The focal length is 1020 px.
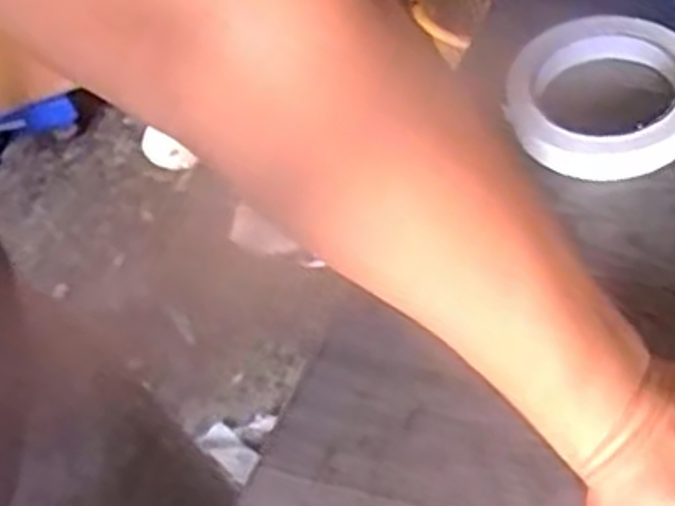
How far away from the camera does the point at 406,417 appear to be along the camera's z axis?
0.43 m

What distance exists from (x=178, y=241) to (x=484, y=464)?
1.25m

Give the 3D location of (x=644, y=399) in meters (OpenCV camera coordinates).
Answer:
(0.111, 0.054, 0.363)

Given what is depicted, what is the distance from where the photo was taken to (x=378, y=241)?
1.032ft

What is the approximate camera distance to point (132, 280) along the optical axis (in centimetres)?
161.6

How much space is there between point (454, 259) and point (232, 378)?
44.49 inches

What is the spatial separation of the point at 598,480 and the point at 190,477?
0.34m

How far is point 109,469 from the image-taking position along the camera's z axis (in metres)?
0.56

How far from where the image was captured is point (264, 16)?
0.27m

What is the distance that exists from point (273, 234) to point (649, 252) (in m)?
1.14

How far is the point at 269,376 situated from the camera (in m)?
1.42

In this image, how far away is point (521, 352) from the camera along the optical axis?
34.6 cm

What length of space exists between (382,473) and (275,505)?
43 millimetres

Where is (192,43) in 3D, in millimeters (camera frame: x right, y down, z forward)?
(-35, -53, 268)

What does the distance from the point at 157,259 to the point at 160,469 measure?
3.368 ft

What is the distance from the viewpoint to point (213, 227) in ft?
5.27

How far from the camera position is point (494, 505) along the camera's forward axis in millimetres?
401

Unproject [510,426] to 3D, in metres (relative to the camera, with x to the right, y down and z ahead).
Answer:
(0.071, 0.071, 0.420)
